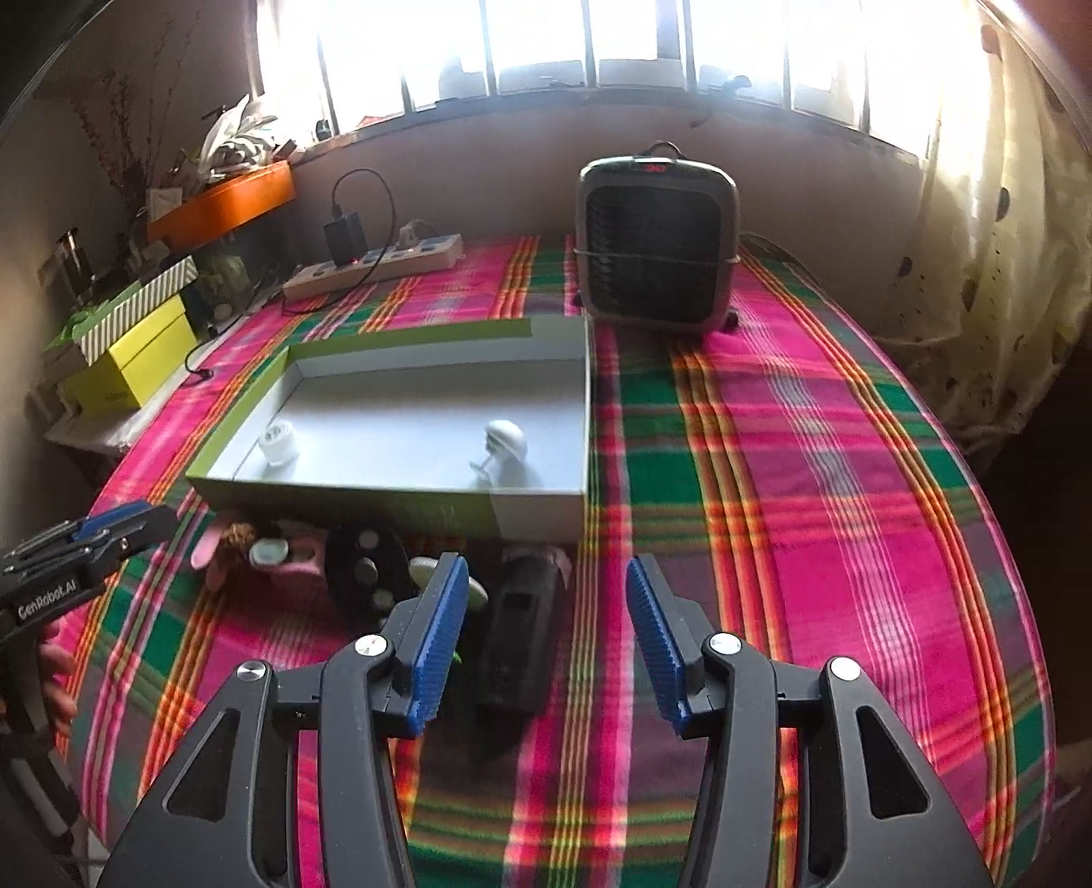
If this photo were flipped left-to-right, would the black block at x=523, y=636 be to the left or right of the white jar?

Left.

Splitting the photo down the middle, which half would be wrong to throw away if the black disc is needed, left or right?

Left.

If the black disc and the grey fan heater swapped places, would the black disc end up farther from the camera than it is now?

Yes.

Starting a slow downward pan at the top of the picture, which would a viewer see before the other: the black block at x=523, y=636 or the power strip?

The power strip.

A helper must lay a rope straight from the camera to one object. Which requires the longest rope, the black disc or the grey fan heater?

The grey fan heater.

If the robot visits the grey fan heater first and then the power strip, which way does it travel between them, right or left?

Left.

